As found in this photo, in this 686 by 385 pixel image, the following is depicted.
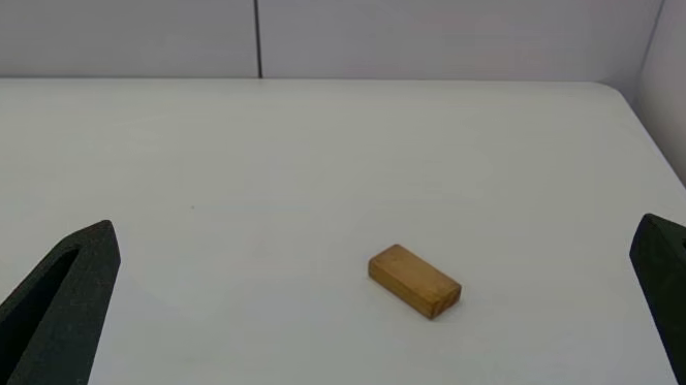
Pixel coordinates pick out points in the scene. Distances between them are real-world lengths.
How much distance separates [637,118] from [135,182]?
0.510 m

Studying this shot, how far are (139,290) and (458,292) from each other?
21.1 centimetres

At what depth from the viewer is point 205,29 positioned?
0.686 metres

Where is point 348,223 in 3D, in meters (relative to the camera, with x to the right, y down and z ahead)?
(0.004, 0.025, 0.507)

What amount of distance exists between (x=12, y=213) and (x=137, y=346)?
0.194m

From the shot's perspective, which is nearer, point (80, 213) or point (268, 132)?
point (80, 213)

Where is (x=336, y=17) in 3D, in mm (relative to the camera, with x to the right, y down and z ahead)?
(-8, -171, 680)

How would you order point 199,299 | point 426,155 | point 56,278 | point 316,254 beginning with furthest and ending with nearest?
point 426,155 > point 316,254 > point 199,299 > point 56,278

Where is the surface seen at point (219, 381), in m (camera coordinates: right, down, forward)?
(-0.072, 0.110, 0.375)

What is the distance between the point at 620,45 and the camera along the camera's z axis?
703 mm

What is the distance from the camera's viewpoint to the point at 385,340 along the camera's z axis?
0.406 m

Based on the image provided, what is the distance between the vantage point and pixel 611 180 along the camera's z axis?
569 millimetres

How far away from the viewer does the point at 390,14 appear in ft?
2.228

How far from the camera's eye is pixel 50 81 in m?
0.714

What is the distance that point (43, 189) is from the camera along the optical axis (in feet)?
1.773

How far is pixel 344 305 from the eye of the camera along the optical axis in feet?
1.418

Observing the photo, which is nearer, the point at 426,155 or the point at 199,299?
the point at 199,299

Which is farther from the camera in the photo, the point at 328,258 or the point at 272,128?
the point at 272,128

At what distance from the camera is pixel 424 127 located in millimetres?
639

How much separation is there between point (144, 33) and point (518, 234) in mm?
425

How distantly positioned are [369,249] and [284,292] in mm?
75

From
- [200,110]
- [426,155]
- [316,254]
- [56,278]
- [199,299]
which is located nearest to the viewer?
[56,278]

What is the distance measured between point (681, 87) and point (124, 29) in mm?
533
